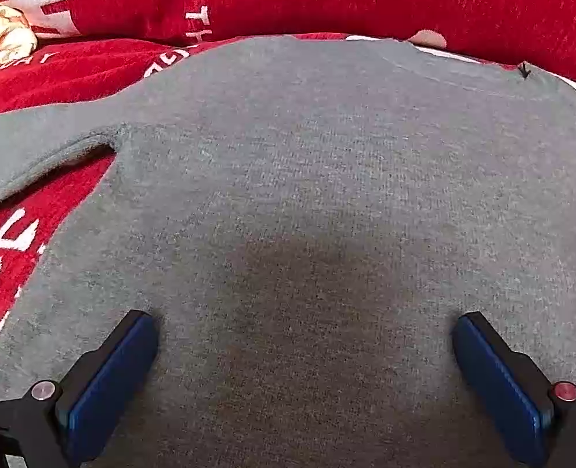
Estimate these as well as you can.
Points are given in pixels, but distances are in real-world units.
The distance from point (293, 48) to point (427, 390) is 259 mm.
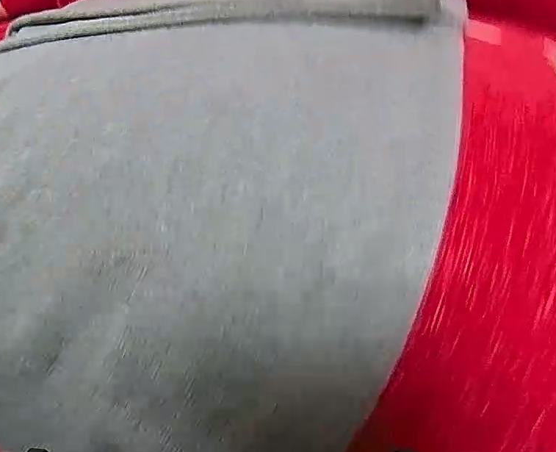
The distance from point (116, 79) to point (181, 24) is 95 mm.
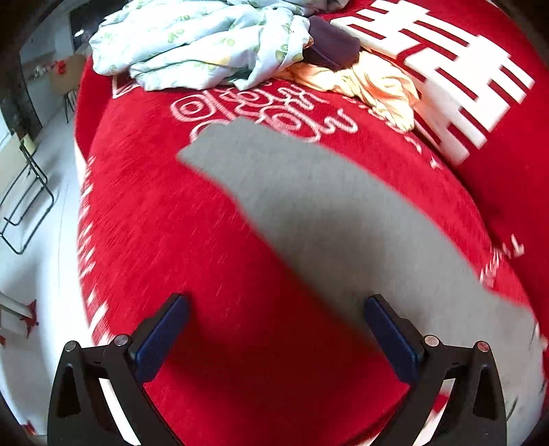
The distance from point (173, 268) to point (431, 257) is 178 mm.
